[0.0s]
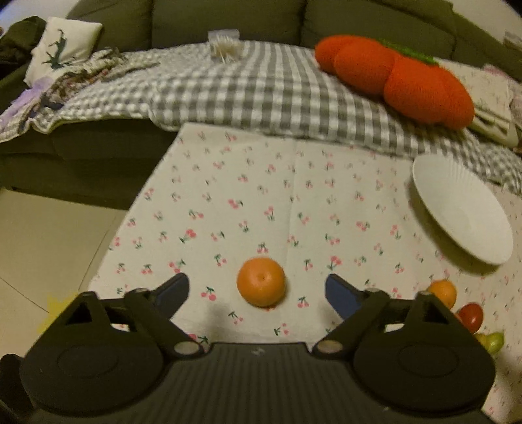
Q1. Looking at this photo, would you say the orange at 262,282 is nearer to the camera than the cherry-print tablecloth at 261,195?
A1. yes

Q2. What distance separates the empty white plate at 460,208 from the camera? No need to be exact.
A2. Roughly 287 millimeters from the viewpoint.

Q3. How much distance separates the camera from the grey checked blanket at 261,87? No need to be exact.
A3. That's 354 millimeters.

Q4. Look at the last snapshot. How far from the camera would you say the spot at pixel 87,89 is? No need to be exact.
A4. Estimated at 437 millimeters.

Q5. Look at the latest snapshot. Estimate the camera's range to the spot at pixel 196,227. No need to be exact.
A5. 251 millimeters, roughly.

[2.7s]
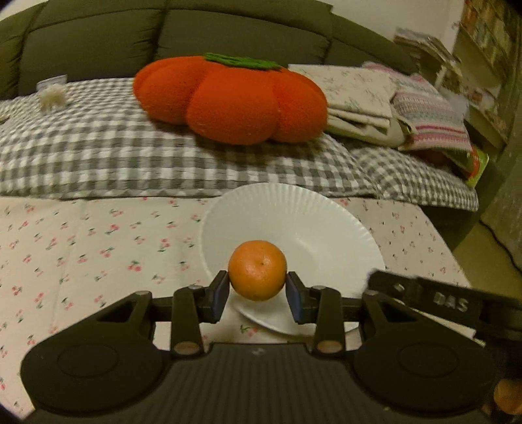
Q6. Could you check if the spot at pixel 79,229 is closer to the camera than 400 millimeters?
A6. yes

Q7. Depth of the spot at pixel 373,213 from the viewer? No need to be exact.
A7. Roughly 381 millimeters from the viewpoint.

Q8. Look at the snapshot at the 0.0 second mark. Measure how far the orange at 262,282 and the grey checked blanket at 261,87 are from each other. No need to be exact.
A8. Straight line: 312 millimeters.

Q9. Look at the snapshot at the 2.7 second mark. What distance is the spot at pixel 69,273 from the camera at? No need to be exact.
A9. Around 197 millimeters.

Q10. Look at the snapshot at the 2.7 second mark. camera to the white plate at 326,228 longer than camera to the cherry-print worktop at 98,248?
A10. yes

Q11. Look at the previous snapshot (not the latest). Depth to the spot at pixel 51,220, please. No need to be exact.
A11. Roughly 630 millimeters from the viewpoint.

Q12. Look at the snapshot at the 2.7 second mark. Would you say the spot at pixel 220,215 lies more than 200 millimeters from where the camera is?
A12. yes

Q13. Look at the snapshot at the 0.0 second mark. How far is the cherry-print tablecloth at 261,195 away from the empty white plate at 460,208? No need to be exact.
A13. About 320 millimeters, straight-line.

